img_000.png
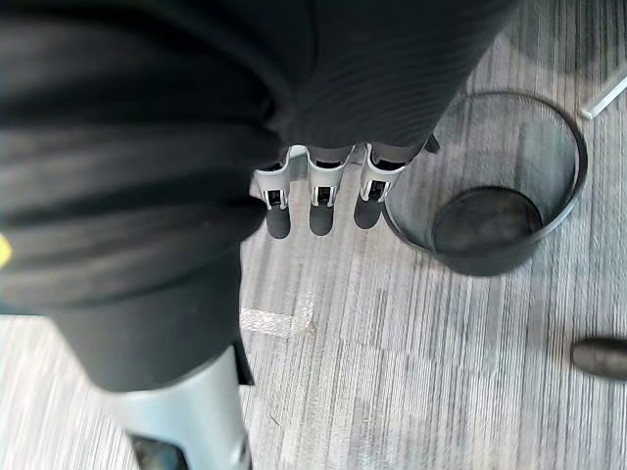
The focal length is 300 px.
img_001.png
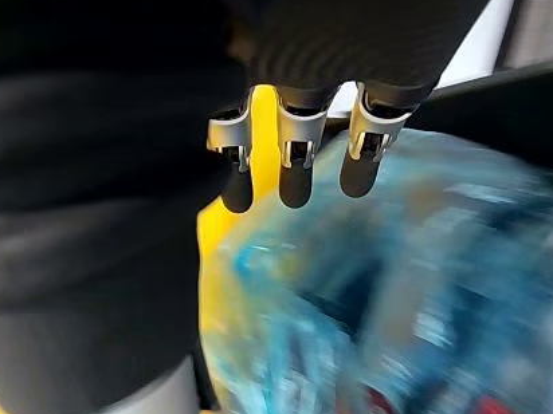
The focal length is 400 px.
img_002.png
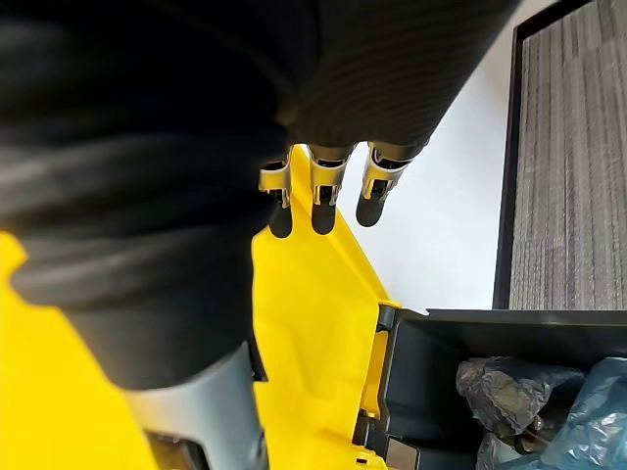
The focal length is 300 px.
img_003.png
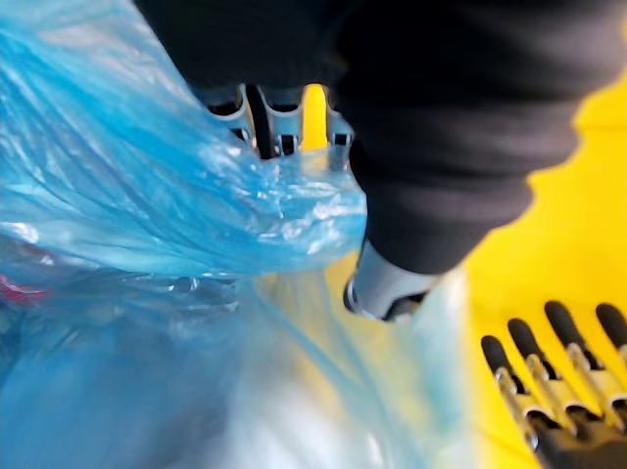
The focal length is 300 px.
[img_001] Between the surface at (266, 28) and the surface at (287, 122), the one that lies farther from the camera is the surface at (287, 122).
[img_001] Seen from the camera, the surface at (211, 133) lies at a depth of 14.7 centimetres.
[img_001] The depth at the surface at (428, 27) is 7.8 centimetres.
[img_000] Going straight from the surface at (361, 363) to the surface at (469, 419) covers 20.1 centimetres.
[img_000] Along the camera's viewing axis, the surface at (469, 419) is 49.1 centimetres out.
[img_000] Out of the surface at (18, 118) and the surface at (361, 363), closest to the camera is the surface at (18, 118).
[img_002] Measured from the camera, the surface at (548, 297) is 57.1 centimetres away.
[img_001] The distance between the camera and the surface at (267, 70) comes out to 8.5 centimetres.
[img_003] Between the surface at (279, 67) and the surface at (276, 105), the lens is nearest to the surface at (279, 67).
